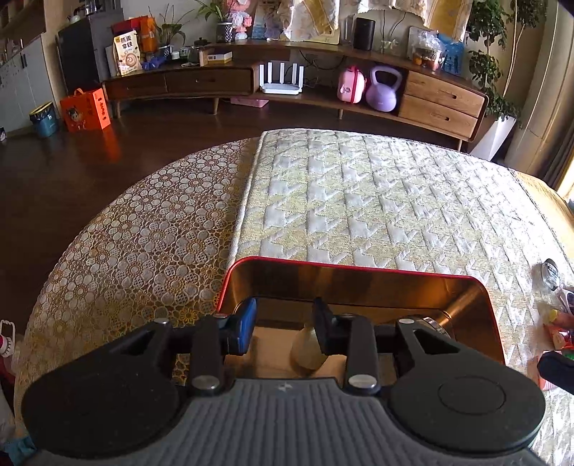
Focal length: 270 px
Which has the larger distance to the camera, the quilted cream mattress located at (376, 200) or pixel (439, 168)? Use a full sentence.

Of the pair the quilted cream mattress located at (376, 200) and pixel (439, 168), the one farther out is pixel (439, 168).

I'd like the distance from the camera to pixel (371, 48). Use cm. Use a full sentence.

From the lens, pixel (371, 48) is about 126.6 centimeters away.

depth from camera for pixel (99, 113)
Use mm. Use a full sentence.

The distance between the lens and pixel (99, 113) is 1431 millimeters.

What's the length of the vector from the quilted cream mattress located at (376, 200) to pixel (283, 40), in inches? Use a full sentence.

The 3D distance between the quilted cream mattress located at (376, 200) and pixel (283, 40) comes to 59.3 inches.

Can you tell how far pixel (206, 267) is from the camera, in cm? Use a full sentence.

The distance from the camera to pixel (206, 267) is 23.8 centimeters.

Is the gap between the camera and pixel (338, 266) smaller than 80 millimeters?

nope

